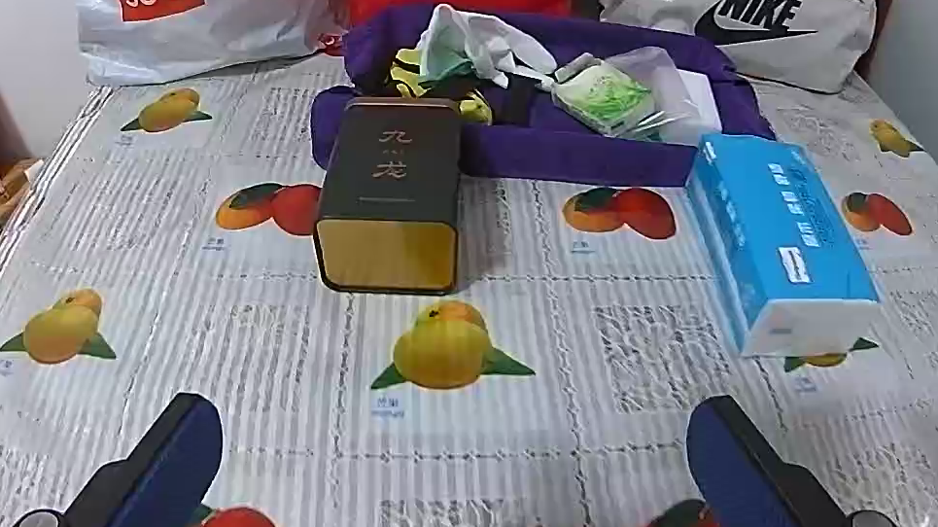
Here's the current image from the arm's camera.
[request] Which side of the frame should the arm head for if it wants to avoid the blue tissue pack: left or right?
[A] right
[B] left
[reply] B
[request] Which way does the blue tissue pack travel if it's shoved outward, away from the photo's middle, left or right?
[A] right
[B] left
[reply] A
